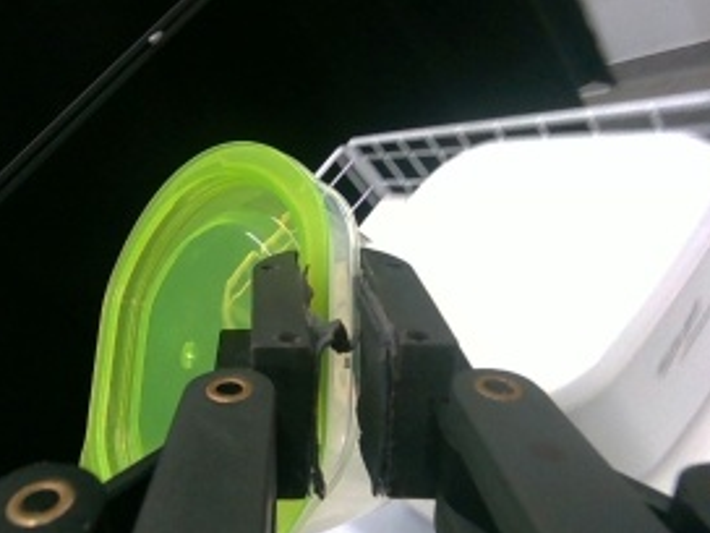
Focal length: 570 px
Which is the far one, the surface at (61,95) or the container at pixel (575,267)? The surface at (61,95).
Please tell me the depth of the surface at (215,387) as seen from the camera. ~7.4 centimeters.
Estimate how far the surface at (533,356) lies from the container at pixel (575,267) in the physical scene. ~3.4 centimeters.
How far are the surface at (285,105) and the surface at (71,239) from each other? ~54.3 centimeters.
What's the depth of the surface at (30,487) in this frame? ~5.7 centimeters.
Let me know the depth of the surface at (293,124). ~127.6 centimeters.
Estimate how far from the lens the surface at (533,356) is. ~17.0 centimeters.
